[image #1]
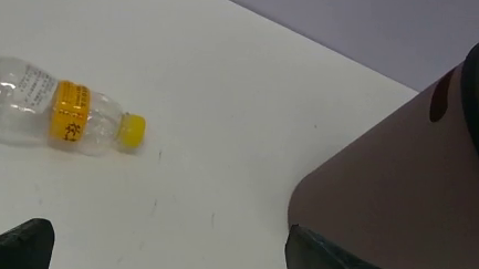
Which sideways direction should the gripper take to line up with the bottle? left
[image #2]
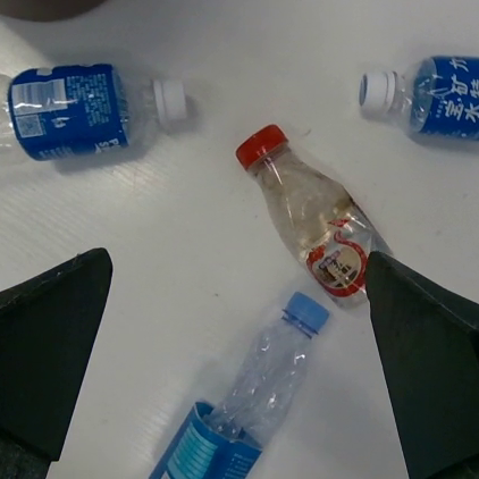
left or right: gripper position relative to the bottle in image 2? left
